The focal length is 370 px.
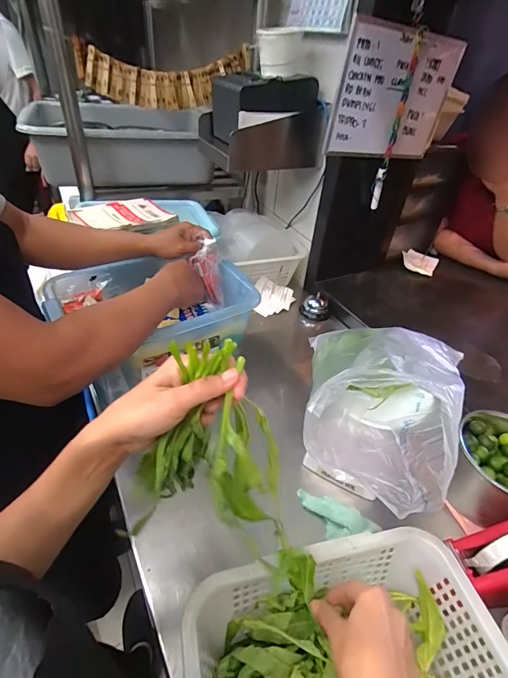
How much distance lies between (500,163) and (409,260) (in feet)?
1.093

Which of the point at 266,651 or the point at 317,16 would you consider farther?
the point at 317,16

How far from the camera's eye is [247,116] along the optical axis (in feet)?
2.481

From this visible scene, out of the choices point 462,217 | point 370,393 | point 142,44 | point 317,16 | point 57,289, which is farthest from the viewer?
point 142,44

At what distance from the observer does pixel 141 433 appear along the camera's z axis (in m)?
0.284

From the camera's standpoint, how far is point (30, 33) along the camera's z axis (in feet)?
4.790

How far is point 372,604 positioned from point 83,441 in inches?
10.53

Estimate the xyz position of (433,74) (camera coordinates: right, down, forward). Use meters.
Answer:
(0.378, -0.556, 0.776)

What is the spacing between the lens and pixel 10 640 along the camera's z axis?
0.636 ft

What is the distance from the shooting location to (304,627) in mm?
387

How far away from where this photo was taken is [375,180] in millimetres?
854

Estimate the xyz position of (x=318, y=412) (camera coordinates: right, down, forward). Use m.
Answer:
(0.065, 0.075, 0.373)

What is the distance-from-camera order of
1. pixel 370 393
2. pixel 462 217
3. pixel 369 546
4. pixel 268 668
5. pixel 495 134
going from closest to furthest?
pixel 268 668
pixel 369 546
pixel 370 393
pixel 495 134
pixel 462 217

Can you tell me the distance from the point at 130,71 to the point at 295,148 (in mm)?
390

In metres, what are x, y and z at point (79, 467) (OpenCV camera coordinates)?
(-0.138, 0.102, 0.293)

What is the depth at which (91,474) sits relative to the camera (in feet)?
0.983

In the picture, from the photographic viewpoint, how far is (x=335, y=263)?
3.543 ft

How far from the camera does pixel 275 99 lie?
76.7 cm

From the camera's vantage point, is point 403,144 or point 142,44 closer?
point 403,144

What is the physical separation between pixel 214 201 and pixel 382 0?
2.006 ft

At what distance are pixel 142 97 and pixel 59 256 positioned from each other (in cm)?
45.6

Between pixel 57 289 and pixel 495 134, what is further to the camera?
pixel 495 134

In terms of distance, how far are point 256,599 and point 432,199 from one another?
1.162 m
